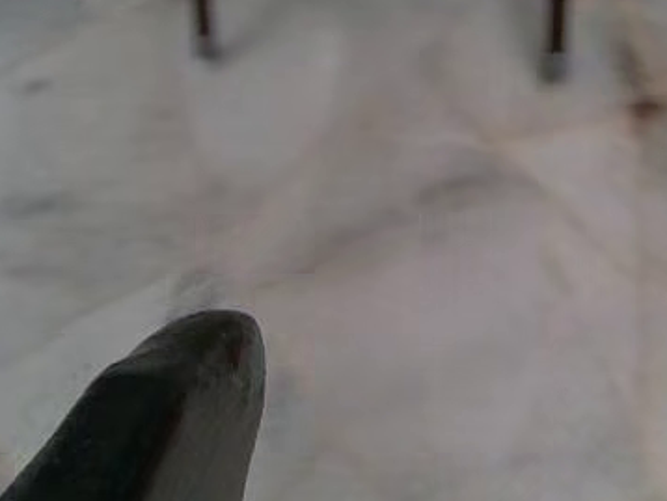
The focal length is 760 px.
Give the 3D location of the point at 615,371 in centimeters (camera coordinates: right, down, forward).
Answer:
(24.6, 10.6, 63.1)

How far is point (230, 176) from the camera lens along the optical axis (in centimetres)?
87.4

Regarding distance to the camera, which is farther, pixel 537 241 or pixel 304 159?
pixel 304 159

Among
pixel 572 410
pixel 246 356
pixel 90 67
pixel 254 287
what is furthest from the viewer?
pixel 90 67

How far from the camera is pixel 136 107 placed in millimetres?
941

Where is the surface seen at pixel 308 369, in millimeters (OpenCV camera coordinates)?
(-23, 120, 760)

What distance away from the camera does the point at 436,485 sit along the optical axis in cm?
66.1

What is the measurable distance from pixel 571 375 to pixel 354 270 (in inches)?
9.81

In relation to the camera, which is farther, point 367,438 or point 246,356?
point 367,438

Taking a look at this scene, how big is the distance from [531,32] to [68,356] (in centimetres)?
62.1

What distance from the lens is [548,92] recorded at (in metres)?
0.772

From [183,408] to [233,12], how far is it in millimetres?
912

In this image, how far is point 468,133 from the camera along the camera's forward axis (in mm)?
790

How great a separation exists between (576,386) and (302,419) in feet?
0.870

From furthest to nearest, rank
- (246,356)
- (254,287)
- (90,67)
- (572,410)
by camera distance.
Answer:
(90,67) → (254,287) → (572,410) → (246,356)

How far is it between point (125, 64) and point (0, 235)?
0.832ft

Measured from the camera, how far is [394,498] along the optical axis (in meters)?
0.672

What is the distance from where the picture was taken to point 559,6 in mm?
746

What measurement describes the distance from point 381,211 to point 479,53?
0.202 m

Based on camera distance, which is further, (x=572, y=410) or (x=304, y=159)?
(x=304, y=159)

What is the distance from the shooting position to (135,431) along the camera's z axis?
0.067 m

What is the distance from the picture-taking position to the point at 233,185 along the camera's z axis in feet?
2.854

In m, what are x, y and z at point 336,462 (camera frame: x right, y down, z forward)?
(0.003, 0.200, 0.706)
